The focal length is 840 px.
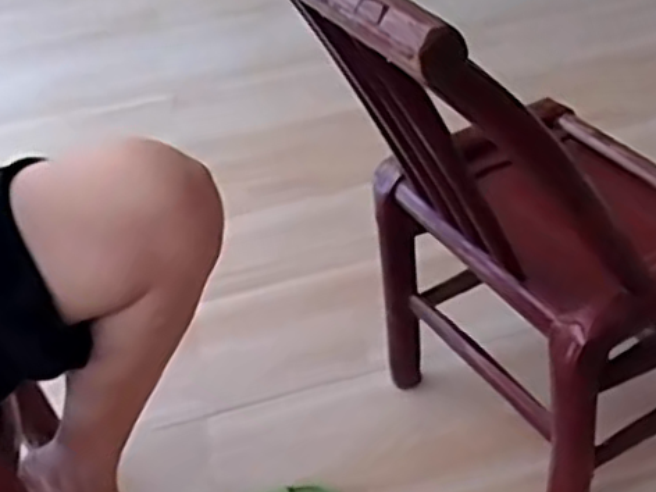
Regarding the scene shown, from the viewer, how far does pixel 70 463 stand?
872 millimetres

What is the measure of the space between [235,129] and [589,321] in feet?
3.83

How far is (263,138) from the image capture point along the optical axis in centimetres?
176.7

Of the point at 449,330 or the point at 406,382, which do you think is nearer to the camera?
the point at 449,330

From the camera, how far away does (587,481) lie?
2.667ft

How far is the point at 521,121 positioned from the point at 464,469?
0.55 metres

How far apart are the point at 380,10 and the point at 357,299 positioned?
0.76 meters

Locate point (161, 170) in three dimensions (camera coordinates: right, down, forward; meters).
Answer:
(-0.121, -0.055, 0.664)

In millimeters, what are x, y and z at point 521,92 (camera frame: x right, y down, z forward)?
(441, -347, 1886)

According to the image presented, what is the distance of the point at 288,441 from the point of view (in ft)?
3.69

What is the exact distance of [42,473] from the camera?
0.89 metres

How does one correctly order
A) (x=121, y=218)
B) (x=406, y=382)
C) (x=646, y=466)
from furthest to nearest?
1. (x=406, y=382)
2. (x=646, y=466)
3. (x=121, y=218)

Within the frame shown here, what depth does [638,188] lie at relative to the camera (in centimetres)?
86.7

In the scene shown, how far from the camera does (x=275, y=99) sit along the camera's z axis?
1797 millimetres

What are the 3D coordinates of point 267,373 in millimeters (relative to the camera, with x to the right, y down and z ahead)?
(-81, 177, 1179)

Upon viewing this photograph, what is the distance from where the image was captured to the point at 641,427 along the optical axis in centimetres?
83.4

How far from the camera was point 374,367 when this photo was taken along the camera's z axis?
1154mm

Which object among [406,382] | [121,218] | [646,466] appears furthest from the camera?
[406,382]

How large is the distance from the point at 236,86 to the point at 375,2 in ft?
4.39

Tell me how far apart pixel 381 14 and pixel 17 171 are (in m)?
0.38

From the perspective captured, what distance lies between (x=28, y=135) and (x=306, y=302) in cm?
71.2

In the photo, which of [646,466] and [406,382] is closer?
[646,466]
